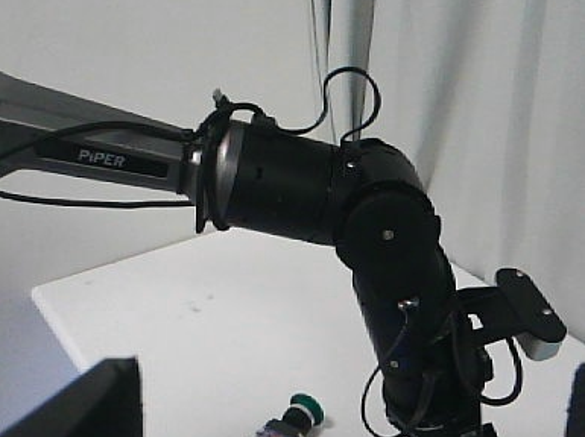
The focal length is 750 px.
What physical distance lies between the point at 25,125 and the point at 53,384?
2.376 feet

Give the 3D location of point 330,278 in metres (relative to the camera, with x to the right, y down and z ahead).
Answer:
(0.050, 0.079, 0.984)

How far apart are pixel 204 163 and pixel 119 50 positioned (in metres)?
0.55

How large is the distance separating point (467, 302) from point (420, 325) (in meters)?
0.05

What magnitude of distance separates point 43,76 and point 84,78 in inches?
1.82

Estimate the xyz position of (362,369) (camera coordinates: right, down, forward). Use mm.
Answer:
(78, 168, 824)

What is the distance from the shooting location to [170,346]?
2.864ft

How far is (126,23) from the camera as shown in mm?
890

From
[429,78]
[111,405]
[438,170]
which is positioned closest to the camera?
[111,405]

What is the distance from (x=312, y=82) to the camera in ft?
3.56

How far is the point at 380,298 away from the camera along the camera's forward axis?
1.353 feet

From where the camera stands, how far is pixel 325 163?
40.0 cm

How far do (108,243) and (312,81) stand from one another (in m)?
0.36

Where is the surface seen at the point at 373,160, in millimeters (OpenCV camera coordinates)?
(44, -32, 407)

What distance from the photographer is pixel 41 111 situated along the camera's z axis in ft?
1.34

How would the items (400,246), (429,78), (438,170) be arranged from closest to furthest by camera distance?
(400,246)
(429,78)
(438,170)

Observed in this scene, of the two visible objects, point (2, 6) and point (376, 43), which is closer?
point (2, 6)

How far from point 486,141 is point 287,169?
1.718ft

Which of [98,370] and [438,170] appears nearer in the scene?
[98,370]

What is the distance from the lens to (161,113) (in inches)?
38.20

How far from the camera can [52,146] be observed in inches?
15.94

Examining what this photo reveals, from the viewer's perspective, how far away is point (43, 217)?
3.099ft

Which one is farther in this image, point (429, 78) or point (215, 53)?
point (215, 53)
